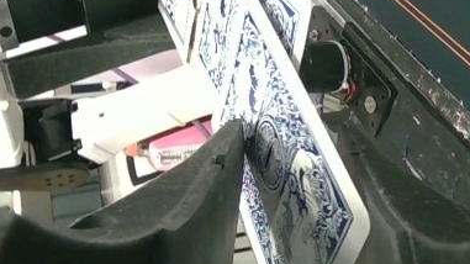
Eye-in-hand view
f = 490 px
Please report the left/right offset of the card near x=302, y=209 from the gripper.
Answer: 0.4 centimeters to the right
